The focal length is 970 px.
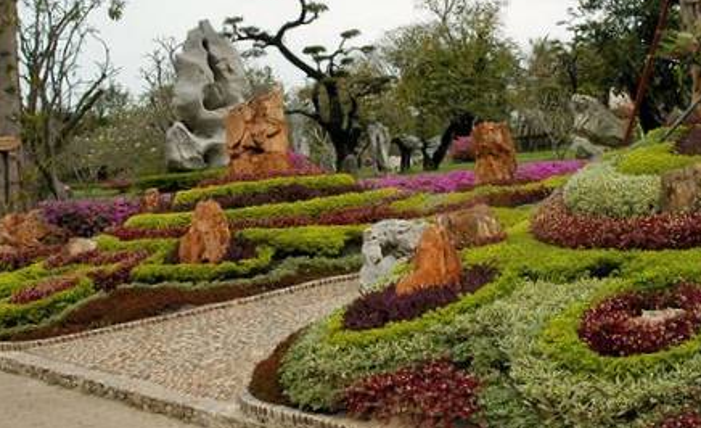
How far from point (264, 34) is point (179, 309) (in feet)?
77.1

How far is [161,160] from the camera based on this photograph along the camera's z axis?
1593 inches

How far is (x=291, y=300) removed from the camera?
13.1 meters

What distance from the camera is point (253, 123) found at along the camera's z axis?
65.2ft

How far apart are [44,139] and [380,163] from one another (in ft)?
64.1

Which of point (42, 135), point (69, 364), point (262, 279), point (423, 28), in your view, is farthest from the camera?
point (423, 28)

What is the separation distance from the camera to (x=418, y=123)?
4530cm

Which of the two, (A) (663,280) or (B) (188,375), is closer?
(A) (663,280)

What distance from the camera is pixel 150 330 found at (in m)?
12.1

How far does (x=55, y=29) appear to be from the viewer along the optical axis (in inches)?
1087

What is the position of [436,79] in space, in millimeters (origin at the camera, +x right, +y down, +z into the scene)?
(3667, -5726, 41181)

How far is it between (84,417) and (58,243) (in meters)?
12.2

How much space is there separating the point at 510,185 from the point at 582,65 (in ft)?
71.1

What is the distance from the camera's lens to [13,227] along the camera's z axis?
18.6 meters

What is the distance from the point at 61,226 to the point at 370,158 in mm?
23533

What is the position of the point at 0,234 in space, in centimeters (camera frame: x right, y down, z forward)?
(-653, 37, 1857)

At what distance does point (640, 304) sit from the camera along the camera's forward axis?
21.2ft

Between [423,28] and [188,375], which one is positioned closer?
[188,375]

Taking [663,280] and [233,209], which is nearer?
[663,280]

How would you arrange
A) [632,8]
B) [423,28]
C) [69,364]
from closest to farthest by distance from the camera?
[69,364]
[632,8]
[423,28]

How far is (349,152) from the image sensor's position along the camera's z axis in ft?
118

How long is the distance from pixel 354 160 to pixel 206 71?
10269 mm

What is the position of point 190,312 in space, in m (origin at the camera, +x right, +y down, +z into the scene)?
(-2.06, 1.27, 12.73)
